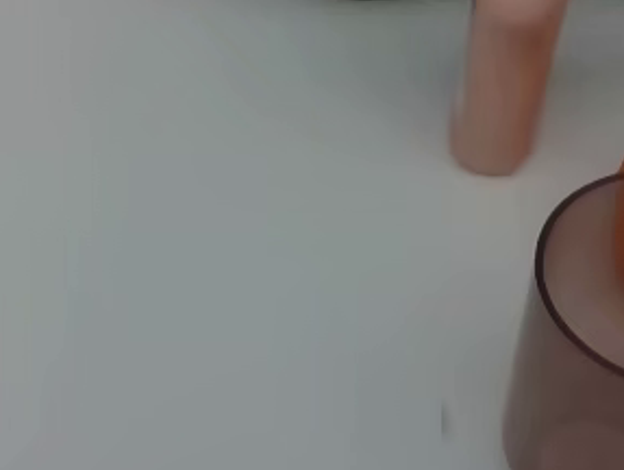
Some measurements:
Camera-to-pixel (427, 294) range? -> Approximately 458 mm
Need the farther of pixel (144, 329) and pixel (585, 94) from the camera. -> Pixel (585, 94)
Can you tell how far pixel (114, 338) is from the camera? -> Approximately 443 mm
